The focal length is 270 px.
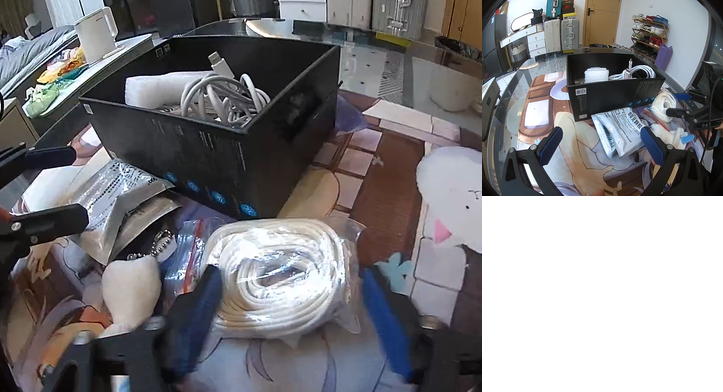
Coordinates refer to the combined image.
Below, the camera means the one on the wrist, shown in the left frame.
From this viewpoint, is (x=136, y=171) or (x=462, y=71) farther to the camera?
(x=462, y=71)

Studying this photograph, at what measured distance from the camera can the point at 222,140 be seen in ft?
0.387

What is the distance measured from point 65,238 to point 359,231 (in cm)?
23.0

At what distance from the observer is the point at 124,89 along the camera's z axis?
22.1 centimetres

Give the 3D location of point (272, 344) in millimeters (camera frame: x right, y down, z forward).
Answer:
(13, 74, 120)

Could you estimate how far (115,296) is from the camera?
0.129m

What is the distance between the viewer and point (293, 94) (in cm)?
12.9

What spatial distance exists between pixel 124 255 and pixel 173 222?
0.137 ft

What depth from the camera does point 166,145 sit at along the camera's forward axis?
0.151 meters

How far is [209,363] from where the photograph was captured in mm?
119

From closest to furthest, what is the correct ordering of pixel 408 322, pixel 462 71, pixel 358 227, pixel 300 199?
pixel 408 322 < pixel 358 227 < pixel 300 199 < pixel 462 71

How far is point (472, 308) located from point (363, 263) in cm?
7.5

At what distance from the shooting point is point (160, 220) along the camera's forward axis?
0.603 feet

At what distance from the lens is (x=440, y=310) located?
106mm

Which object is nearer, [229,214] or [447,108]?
[229,214]

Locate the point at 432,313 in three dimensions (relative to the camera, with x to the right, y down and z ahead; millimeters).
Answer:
(100, 64, 107)

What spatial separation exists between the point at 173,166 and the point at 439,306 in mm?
178
